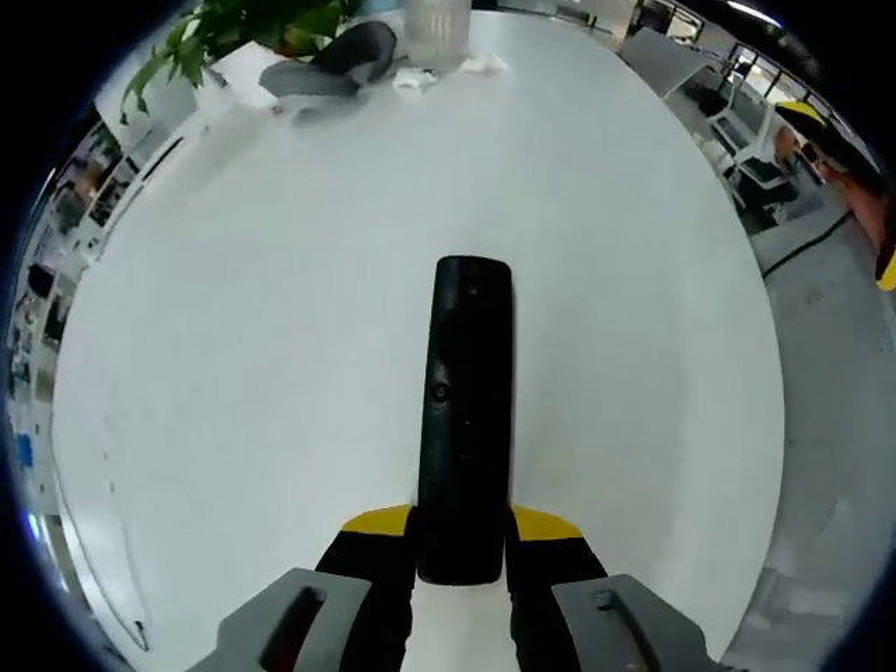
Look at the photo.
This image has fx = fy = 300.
What's the distance to the long black remote control from the camera position? Roughly is fine. Say it as you would aloud.
Answer:
five inches
Quick one: is the long black remote control under 3 inches wide? Return a boolean.
Answer:
true
